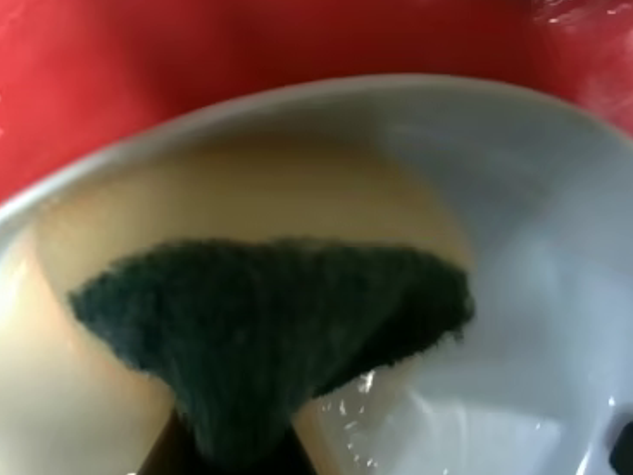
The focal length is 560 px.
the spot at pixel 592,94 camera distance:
116 mm
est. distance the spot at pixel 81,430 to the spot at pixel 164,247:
35 mm
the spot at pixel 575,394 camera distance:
138 mm
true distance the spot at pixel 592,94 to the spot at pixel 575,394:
67 mm
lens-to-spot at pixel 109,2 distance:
72 mm
